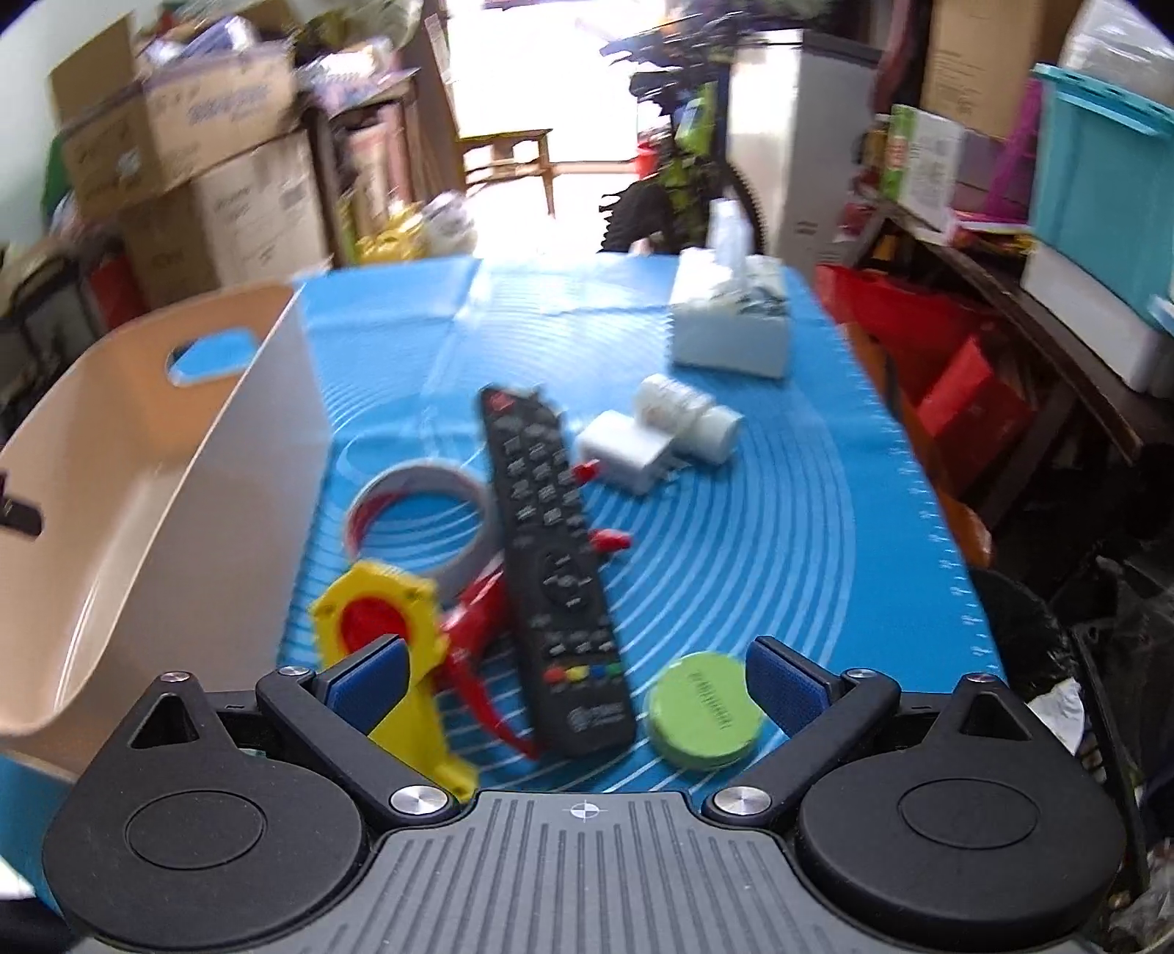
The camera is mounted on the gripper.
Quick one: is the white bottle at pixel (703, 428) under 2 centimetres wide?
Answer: Nope.
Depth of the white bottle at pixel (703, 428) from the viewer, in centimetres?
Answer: 30.2 centimetres.
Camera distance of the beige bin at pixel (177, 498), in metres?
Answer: 0.149 metres.
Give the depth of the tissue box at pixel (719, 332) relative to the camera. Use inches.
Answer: 14.4 inches.
